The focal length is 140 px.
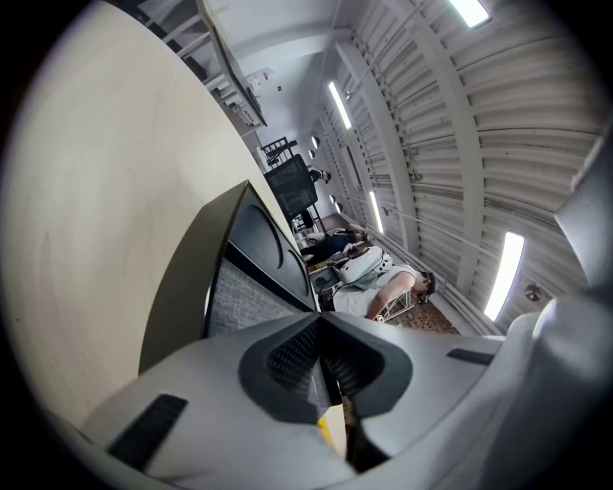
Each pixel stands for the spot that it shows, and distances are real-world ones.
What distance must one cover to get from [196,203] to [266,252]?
119 millimetres

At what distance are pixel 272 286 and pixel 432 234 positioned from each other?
3.465m

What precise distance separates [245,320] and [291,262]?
0.460ft

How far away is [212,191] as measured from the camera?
0.643 feet

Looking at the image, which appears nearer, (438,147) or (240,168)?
(240,168)

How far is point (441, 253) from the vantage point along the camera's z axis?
245.2cm

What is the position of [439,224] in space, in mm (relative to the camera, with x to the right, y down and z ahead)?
(2351, -325, 2266)

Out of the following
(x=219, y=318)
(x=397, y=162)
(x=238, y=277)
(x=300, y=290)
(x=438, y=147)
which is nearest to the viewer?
(x=219, y=318)

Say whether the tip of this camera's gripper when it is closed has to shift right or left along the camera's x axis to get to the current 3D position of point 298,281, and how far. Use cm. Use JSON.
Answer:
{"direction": "left", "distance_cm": 3.9}

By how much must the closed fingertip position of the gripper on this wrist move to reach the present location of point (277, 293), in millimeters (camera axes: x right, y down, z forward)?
(-58, 13, 62)

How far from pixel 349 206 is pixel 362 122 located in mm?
2558

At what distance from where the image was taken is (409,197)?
2725mm

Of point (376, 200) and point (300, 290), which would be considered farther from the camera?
point (376, 200)

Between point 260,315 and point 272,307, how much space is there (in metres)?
0.028

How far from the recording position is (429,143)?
164.8 cm

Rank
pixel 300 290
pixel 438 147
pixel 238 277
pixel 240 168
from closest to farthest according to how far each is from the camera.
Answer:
pixel 238 277 → pixel 300 290 → pixel 240 168 → pixel 438 147

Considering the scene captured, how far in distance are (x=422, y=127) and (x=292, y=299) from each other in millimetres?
2889

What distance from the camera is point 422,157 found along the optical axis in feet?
6.412

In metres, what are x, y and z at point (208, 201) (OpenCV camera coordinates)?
(-0.163, -0.060, 0.182)

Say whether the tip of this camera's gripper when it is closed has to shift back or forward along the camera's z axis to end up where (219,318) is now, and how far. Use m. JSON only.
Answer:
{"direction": "back", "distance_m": 0.026}

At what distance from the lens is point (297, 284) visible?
8.78 inches

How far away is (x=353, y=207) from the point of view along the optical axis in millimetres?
4719

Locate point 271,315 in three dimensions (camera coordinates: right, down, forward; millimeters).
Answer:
(-50, 82, 145)

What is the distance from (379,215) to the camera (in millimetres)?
4019

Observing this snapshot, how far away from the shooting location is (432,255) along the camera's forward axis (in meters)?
2.764

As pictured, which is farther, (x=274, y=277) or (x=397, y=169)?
(x=397, y=169)

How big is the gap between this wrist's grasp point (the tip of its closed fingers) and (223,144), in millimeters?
407
